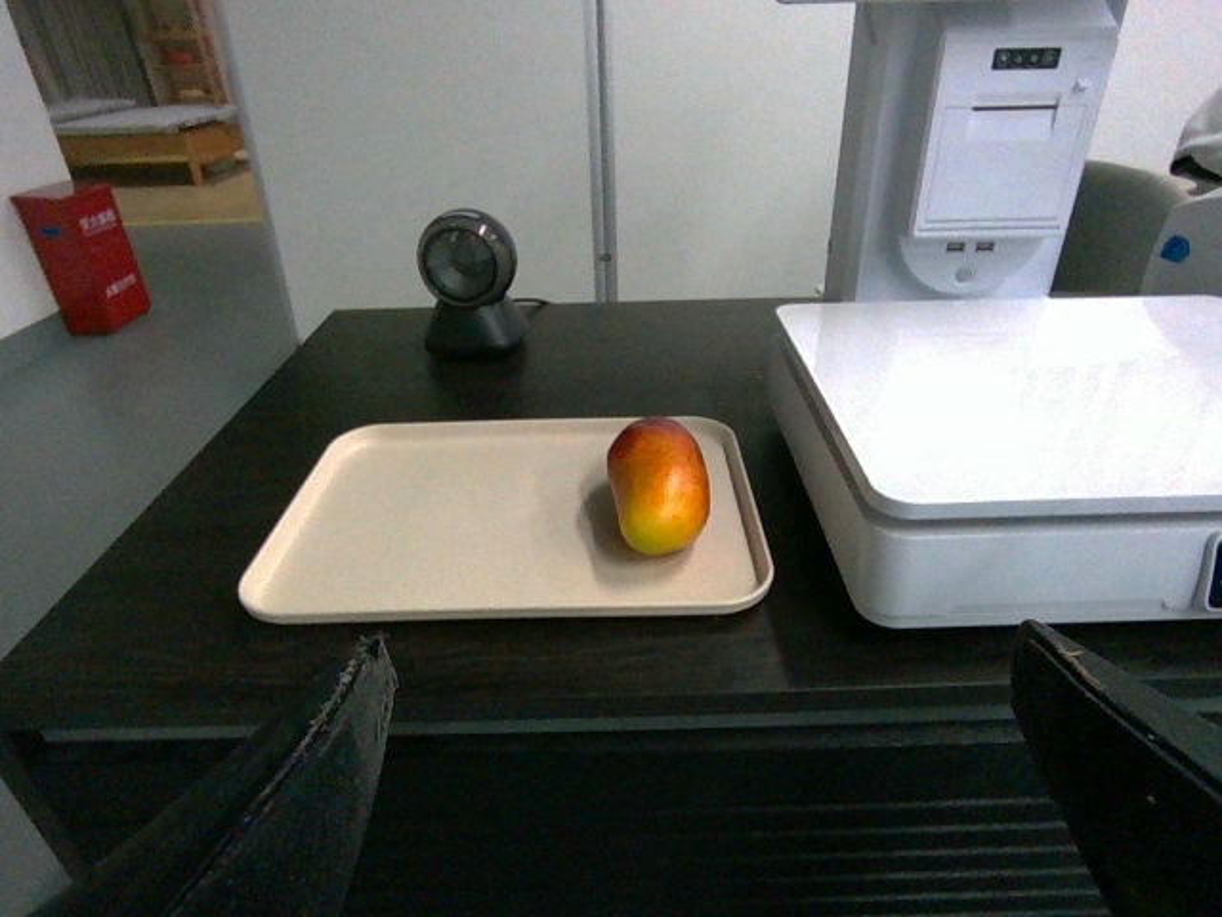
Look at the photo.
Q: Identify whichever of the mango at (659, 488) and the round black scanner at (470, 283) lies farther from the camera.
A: The round black scanner
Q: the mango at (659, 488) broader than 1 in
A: Yes
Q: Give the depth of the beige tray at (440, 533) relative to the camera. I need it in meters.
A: Approximately 0.485 m
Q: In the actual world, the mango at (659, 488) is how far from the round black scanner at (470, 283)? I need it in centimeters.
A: Approximately 37.5 cm
